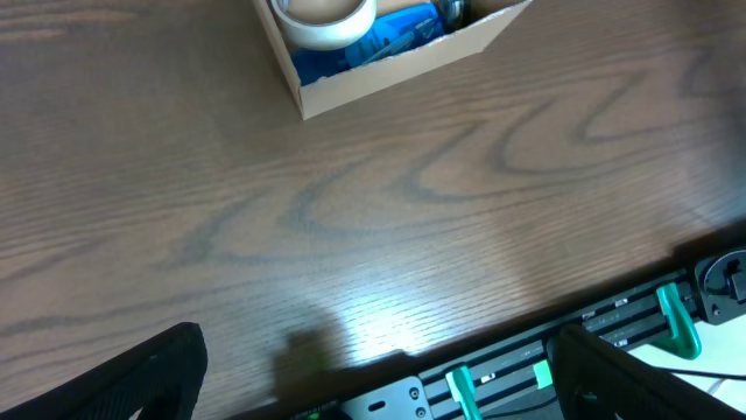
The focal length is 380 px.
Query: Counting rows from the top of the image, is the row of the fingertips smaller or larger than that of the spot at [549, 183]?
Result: larger
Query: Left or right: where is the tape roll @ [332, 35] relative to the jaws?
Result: left
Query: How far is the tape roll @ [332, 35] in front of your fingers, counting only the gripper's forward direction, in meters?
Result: 0.276 meters
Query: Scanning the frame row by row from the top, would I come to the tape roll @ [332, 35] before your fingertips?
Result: yes
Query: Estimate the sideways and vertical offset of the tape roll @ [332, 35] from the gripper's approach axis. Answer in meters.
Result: left: 0.036 meters, then up: 0.066 meters
